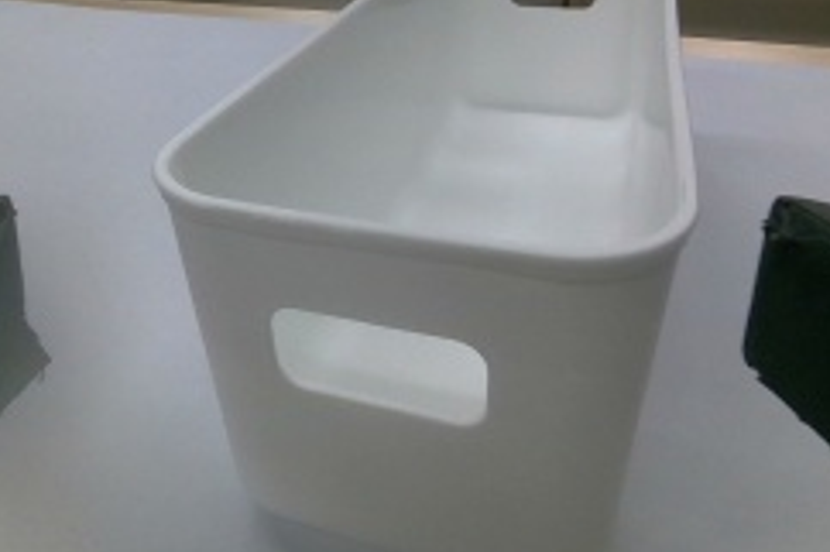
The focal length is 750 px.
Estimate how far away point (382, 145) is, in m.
0.284
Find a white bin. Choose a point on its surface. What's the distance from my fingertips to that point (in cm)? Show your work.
Where the fingertips would meet: at (373, 213), depth ≈ 11.2 cm
White bin: at (430, 197), depth ≈ 31.4 cm
Ahead = object depth - fingertip depth = 31.4 - 11.2 = 20.2 cm
Right of the fingertips ≈ 4.0 cm
Down from the fingertips ≈ 0.5 cm
Straight-line distance = √(ahead² + right² + down²) = √(20.2² + 4.0² + 0.5²) = 20.6 cm
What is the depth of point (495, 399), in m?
0.131
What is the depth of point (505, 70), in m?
0.378
